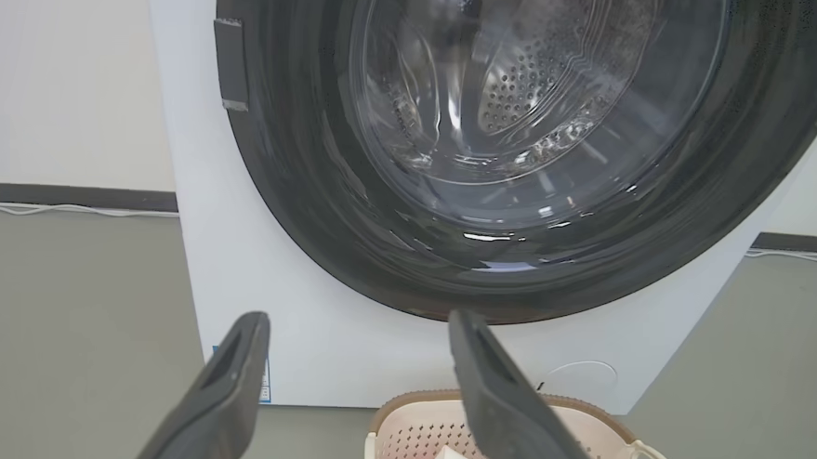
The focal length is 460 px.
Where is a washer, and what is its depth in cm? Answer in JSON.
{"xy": [650, 69], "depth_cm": 40.0}
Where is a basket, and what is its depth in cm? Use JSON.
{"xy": [418, 425], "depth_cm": 51.1}
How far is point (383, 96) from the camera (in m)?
0.398
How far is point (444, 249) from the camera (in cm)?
44.8
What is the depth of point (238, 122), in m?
0.358
